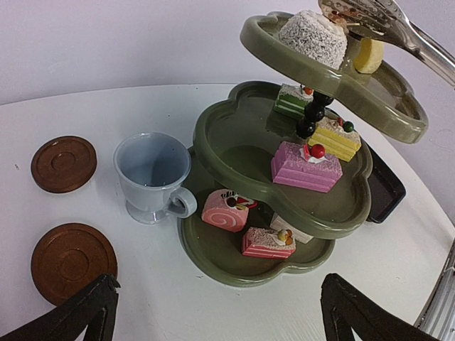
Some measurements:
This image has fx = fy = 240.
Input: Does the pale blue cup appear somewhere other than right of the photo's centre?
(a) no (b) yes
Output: b
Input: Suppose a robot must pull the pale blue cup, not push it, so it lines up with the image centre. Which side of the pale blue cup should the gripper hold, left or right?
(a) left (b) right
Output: b
